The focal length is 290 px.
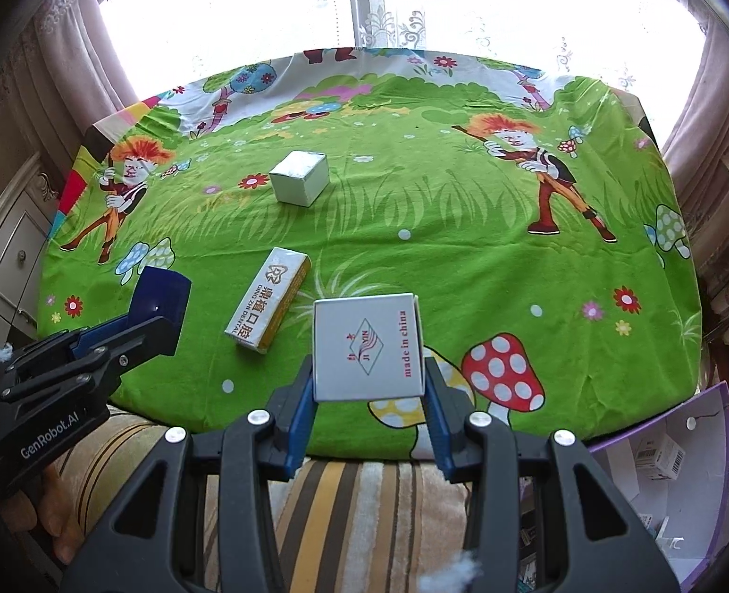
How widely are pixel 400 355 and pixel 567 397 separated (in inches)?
5.60

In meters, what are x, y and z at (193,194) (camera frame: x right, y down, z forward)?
(-0.215, -0.125, 0.302)

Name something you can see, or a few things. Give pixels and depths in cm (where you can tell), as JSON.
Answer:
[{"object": "white box", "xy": [367, 343], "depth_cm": 10.6}, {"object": "purple-rimmed bin", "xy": [697, 409]}, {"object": "silvery cube box", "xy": [298, 178], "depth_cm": 23.4}, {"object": "pale cabinet", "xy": [13, 258]}, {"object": "long white-and-yellow box", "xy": [268, 298], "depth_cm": 19.6}]

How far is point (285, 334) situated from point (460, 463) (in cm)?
15.7

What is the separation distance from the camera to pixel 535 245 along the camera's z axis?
217 millimetres

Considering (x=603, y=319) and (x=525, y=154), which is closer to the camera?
(x=603, y=319)

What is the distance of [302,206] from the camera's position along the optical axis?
0.859 ft

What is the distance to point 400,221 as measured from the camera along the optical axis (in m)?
0.24

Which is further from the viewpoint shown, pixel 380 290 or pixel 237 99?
pixel 237 99

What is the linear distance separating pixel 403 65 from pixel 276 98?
24.8cm

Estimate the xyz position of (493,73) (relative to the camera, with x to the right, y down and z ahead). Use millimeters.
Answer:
(244, -422, 389)

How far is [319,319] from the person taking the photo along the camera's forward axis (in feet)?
0.36

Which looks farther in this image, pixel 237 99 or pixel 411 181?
pixel 237 99

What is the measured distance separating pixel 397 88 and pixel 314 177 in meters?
0.30

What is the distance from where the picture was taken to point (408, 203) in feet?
0.83

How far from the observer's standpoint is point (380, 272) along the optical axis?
21.7 centimetres

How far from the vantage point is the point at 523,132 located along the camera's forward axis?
322 mm

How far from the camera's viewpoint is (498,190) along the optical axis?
255mm
